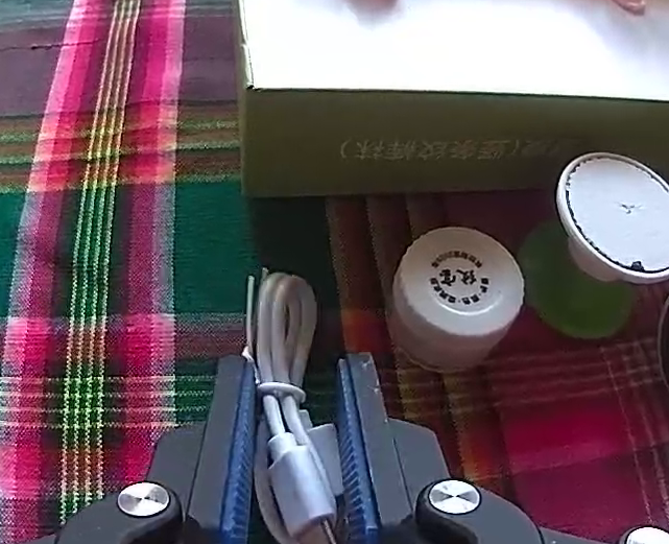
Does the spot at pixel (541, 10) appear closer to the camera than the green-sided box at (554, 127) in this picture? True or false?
False
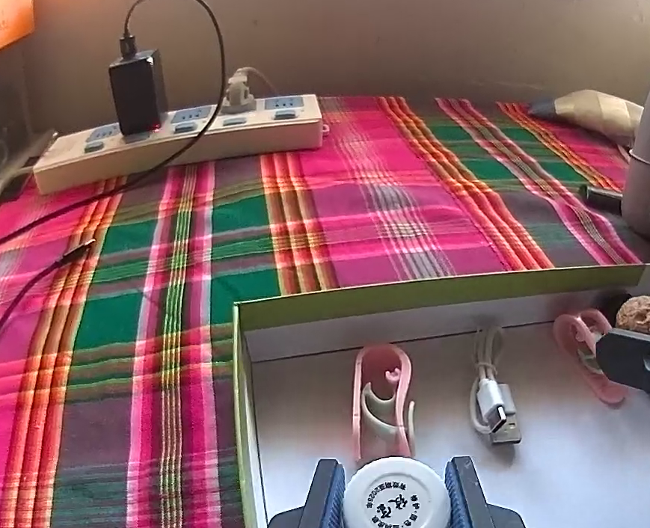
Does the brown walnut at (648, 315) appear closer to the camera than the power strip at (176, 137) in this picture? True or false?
True
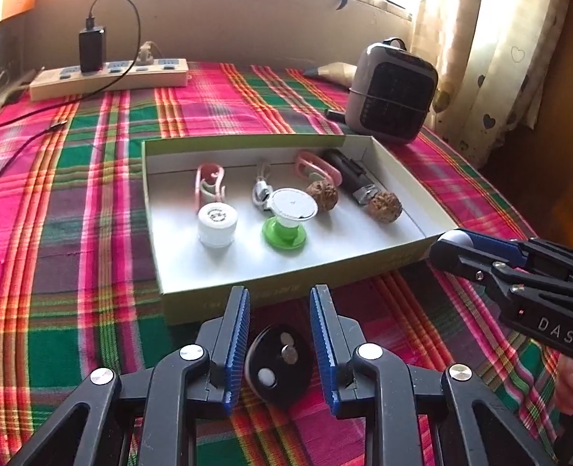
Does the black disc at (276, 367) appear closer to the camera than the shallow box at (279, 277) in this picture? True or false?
True
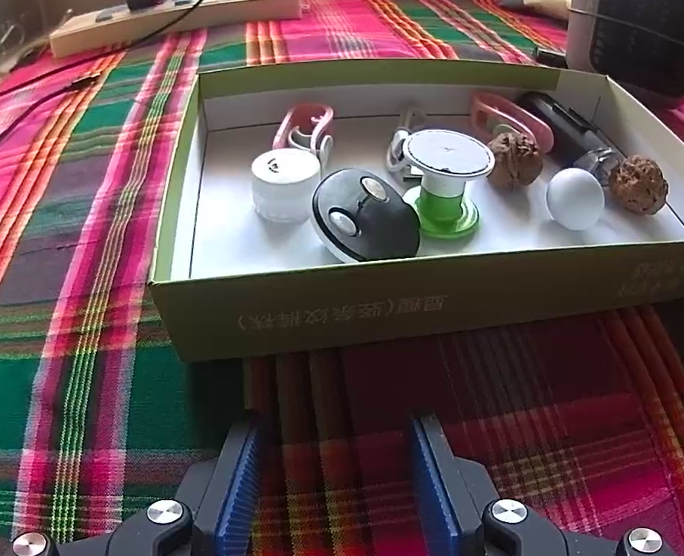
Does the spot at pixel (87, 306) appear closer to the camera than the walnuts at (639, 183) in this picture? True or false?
True
